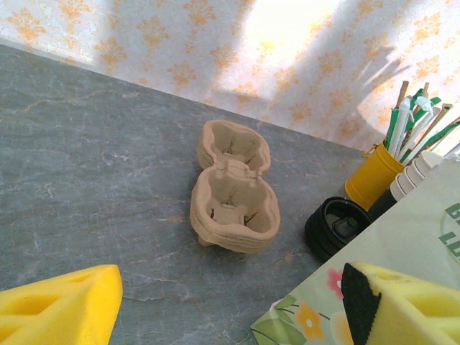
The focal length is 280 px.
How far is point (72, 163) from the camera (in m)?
0.37
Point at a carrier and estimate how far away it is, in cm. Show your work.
Position in the image: (231, 188)
Endpoints: (196, 181), (274, 192)
Span in pixels = sqrt((274 - 196)^2 + (192 - 181)^2) = 79 px
Actual span: about 10.4 cm
Depth = focal length * actual span / span in pixels = 280 * 10.4 / 79 = 36.9 cm
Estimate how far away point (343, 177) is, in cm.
60.3
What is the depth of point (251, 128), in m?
0.61
